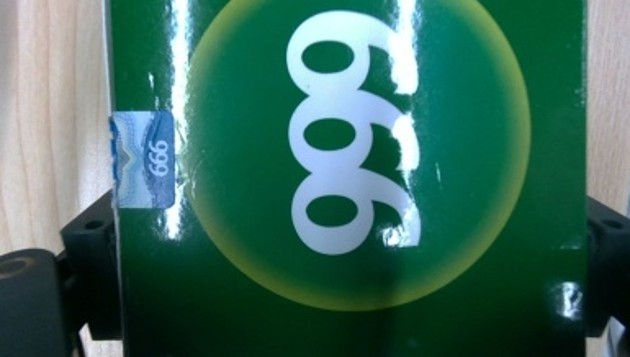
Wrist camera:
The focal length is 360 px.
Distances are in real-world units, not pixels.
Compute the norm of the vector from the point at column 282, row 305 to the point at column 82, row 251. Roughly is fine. 41 mm
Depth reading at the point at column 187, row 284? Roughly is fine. 63 mm
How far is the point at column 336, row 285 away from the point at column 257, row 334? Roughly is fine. 17 mm
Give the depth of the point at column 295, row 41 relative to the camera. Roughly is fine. 60 mm
